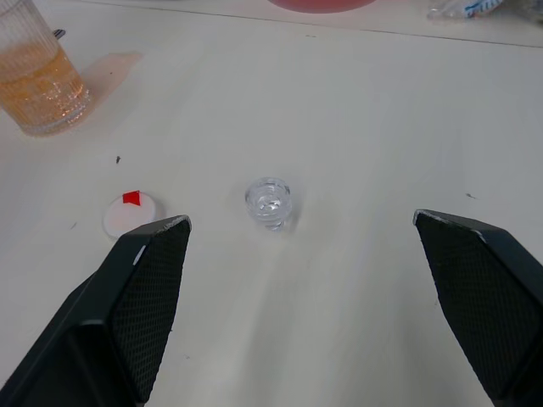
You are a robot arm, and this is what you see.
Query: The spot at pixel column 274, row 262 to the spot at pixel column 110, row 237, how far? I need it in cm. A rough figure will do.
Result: 11 cm.
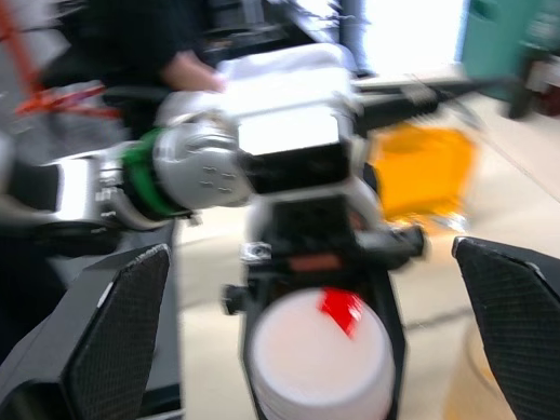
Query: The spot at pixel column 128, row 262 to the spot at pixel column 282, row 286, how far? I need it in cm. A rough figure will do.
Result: 10 cm.
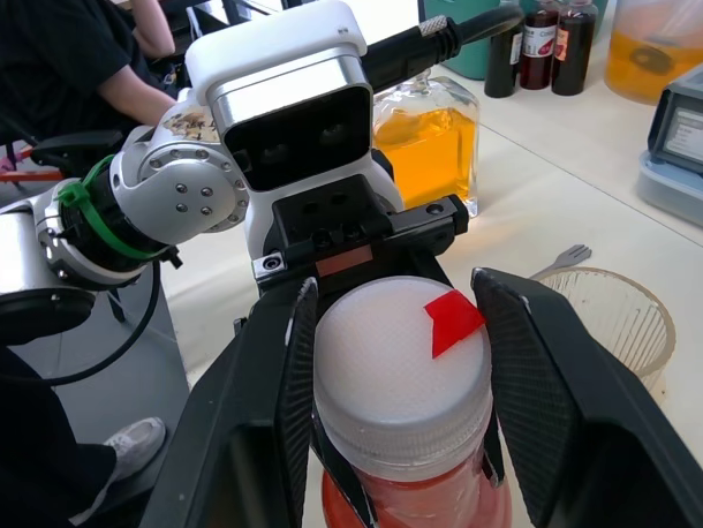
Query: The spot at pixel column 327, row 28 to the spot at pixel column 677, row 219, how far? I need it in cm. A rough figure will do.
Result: 38 cm.
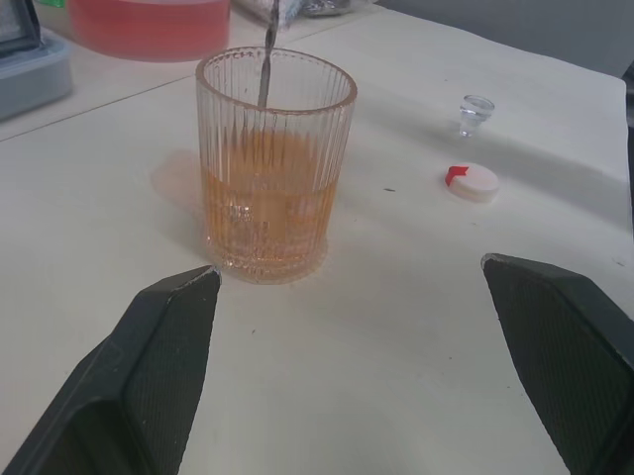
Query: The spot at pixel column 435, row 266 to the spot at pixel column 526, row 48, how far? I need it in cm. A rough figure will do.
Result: 58 cm.
